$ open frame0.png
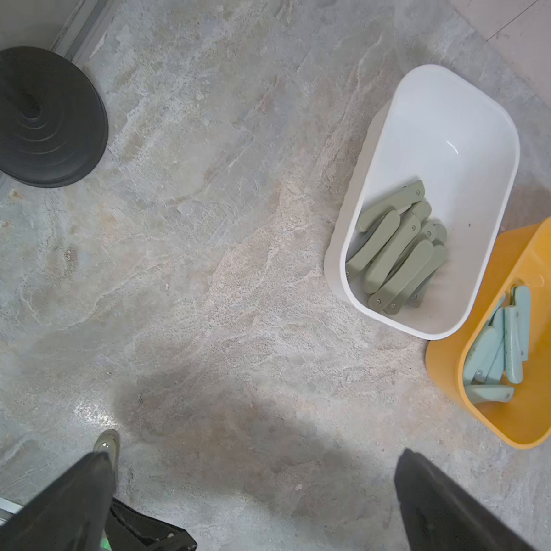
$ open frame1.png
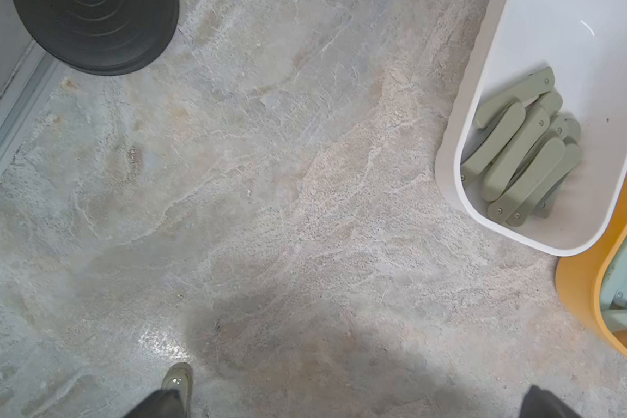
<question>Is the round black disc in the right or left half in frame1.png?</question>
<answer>left</answer>
